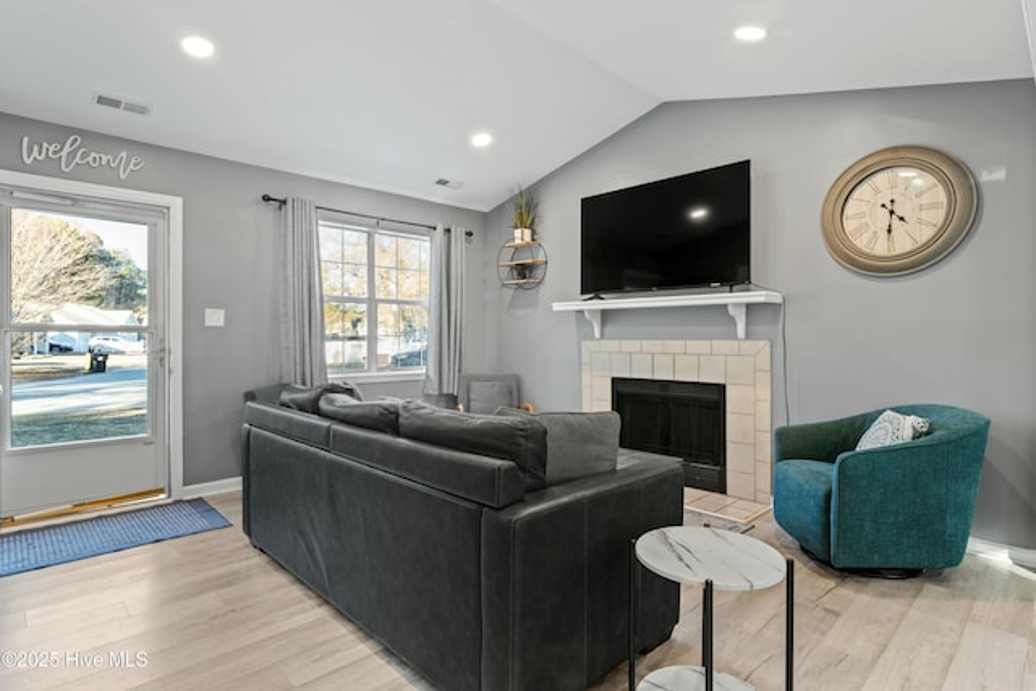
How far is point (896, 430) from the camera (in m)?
2.883
